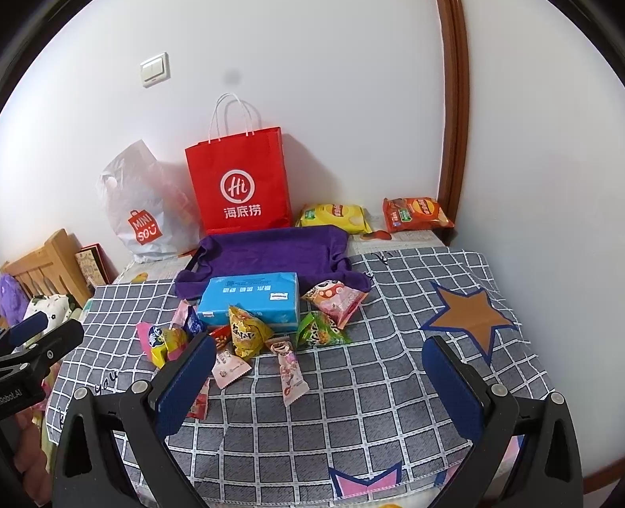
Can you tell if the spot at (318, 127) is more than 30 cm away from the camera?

Yes.

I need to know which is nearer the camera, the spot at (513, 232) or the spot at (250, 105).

The spot at (513, 232).

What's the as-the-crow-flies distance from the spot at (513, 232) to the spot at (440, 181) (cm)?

30.8 cm.

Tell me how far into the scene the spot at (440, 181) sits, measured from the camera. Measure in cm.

65.2 cm.

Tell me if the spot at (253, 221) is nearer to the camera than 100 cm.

Yes.

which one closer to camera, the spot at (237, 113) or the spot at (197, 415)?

The spot at (197, 415).

